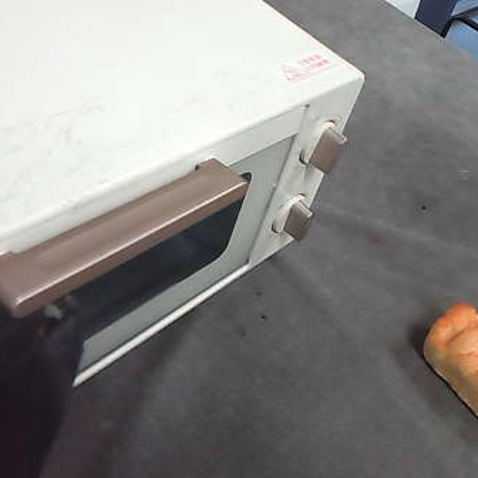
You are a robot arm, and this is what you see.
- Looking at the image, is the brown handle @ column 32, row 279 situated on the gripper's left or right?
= left
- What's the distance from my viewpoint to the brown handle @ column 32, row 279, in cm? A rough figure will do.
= 27
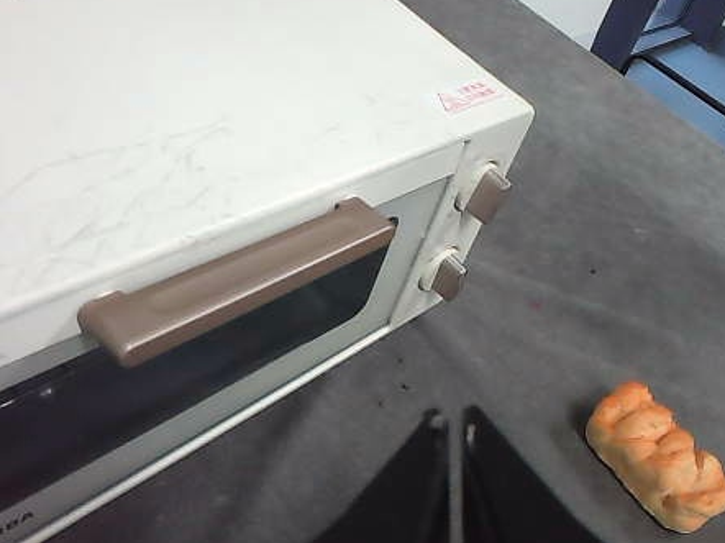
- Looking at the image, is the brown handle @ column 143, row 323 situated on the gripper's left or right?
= left
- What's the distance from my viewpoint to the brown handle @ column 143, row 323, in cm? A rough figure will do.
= 26
